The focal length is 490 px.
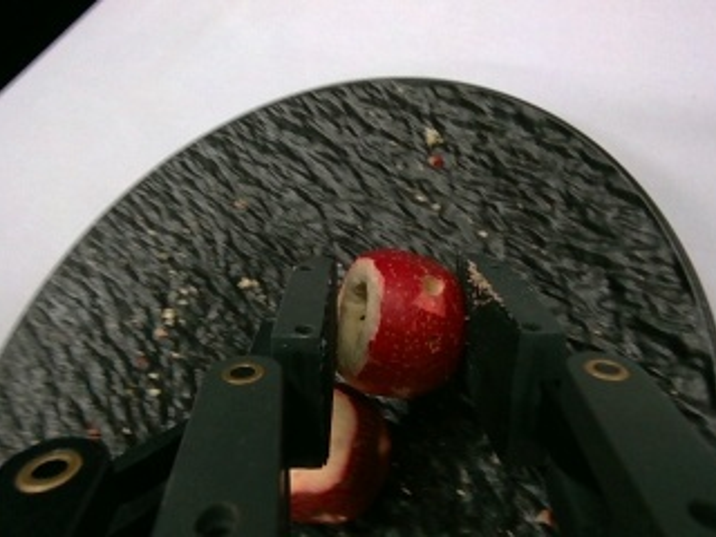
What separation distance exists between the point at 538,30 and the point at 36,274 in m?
0.25

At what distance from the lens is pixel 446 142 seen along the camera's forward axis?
0.15 meters

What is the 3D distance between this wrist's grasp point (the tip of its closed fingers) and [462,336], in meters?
0.02

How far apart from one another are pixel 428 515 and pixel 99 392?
115 mm

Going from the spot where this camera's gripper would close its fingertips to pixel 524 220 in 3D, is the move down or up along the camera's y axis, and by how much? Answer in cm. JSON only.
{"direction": "up", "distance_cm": 1.9}

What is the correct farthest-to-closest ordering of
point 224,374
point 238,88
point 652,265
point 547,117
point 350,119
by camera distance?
point 238,88, point 350,119, point 547,117, point 652,265, point 224,374

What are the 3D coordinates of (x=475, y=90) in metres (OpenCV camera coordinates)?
(0.036, -0.054, 0.147)

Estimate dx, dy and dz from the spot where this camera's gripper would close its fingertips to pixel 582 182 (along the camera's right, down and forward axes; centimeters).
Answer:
(4.5, -2.7, 0.5)

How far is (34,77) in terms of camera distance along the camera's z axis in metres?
0.39

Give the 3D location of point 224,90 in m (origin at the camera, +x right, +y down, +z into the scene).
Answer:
(-0.071, -0.095, 0.260)

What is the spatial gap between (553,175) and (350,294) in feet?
0.21

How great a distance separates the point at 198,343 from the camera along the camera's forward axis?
0.16m

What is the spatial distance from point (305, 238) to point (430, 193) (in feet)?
0.14

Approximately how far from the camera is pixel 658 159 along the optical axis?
0.448 feet

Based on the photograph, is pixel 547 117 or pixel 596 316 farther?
pixel 547 117

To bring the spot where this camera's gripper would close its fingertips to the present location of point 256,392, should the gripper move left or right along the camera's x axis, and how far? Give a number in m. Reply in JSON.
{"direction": "left", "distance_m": 0.023}

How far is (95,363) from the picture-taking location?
166 millimetres

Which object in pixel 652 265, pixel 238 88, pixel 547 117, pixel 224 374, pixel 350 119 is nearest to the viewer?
pixel 224 374

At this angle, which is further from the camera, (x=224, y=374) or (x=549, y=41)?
(x=549, y=41)

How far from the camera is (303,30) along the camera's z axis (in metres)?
0.26

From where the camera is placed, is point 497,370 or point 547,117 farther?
point 547,117

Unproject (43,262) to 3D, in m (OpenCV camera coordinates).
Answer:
(-0.154, -0.003, 0.239)

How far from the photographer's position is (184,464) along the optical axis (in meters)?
0.05

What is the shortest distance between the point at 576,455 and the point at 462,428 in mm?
49

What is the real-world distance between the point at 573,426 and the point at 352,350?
41mm

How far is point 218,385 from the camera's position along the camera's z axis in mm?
65

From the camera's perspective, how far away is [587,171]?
11.8 cm
